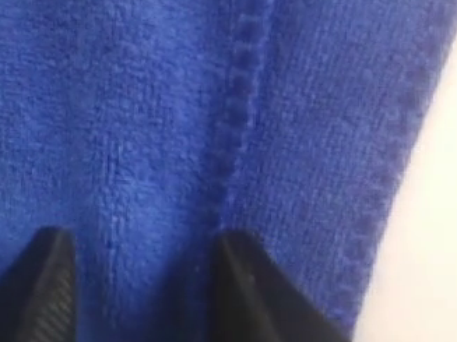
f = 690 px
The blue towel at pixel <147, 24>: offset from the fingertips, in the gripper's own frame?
right by 2 millimetres, up by 44 millimetres, forward by 10 millimetres
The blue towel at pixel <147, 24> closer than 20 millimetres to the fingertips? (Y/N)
N
